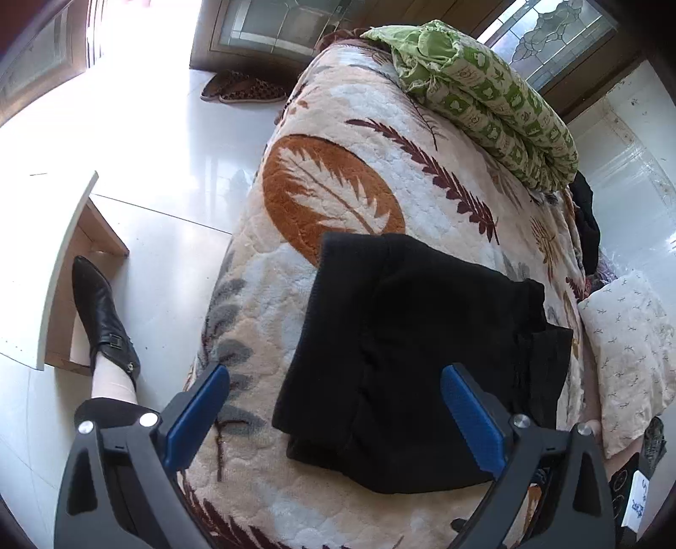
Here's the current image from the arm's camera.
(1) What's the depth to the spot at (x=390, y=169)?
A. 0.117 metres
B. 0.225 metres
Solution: B. 0.225 metres
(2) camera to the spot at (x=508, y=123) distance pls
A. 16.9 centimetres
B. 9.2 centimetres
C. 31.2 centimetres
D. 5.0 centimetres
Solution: C. 31.2 centimetres
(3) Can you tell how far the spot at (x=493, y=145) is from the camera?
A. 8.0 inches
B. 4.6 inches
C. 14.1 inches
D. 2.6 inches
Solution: C. 14.1 inches
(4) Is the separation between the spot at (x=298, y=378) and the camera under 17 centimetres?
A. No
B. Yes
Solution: B. Yes
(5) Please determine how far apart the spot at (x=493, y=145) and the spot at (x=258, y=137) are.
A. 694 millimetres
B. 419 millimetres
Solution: A. 694 millimetres
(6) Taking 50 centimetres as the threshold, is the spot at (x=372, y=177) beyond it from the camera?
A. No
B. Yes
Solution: A. No
